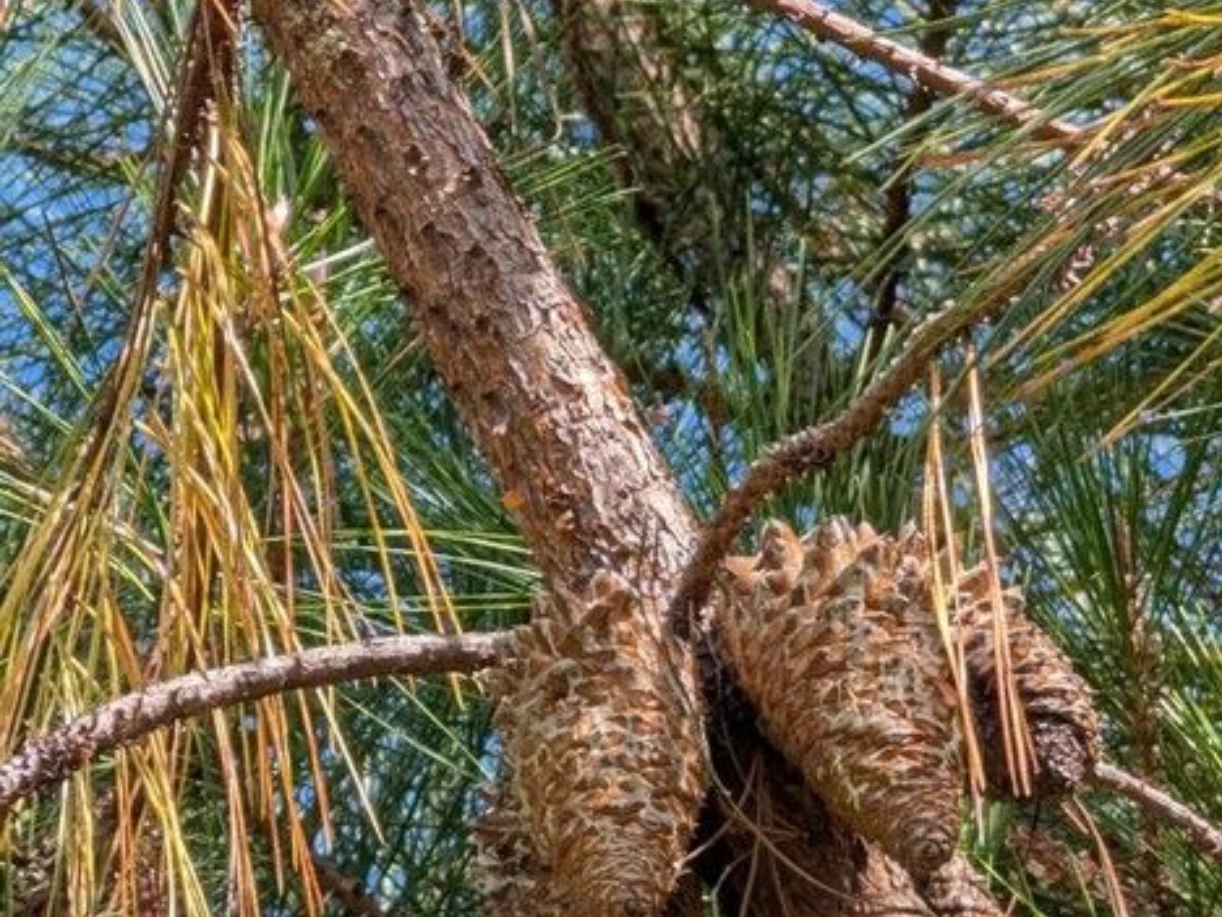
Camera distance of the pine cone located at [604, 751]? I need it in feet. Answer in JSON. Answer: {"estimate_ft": 5.3}
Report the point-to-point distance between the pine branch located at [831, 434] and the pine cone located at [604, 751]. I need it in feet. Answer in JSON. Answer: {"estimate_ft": 0.4}
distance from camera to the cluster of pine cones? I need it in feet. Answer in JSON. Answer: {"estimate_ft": 5.3}
